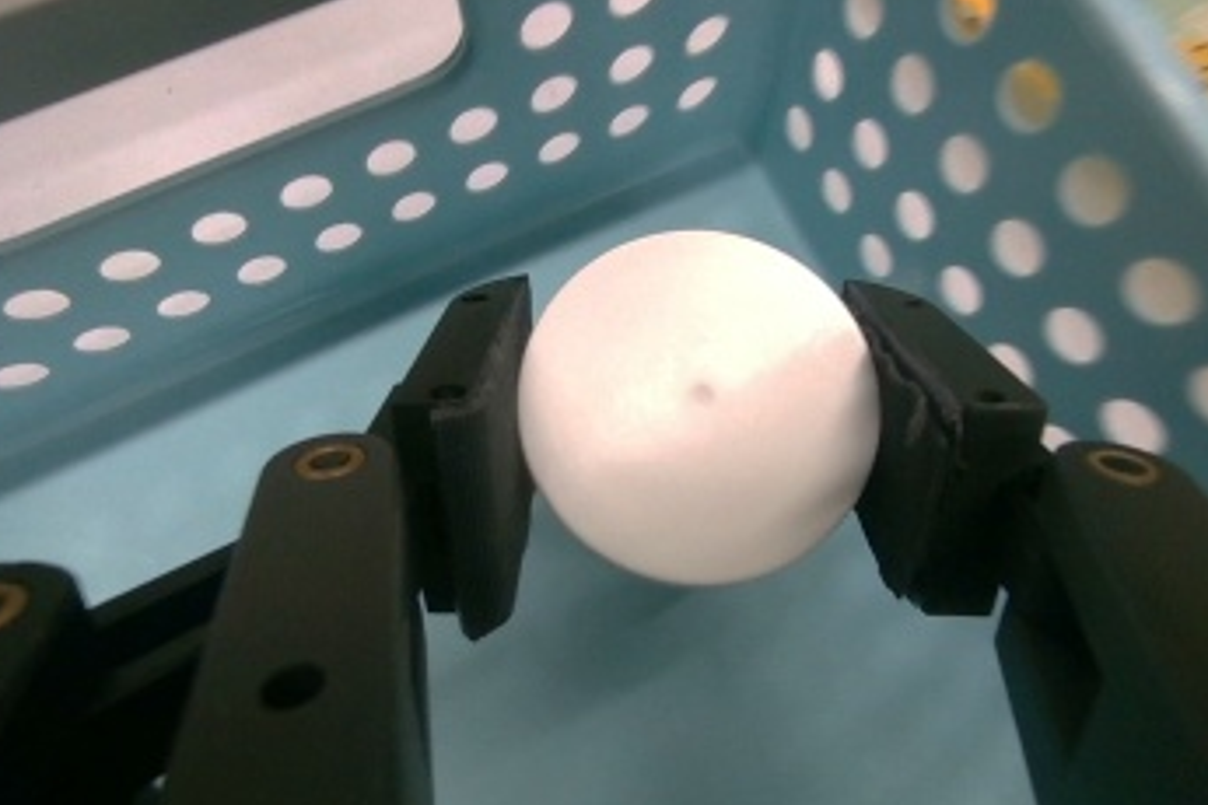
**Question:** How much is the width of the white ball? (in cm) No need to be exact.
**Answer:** 4 centimeters

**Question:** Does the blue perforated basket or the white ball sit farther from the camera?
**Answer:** the blue perforated basket

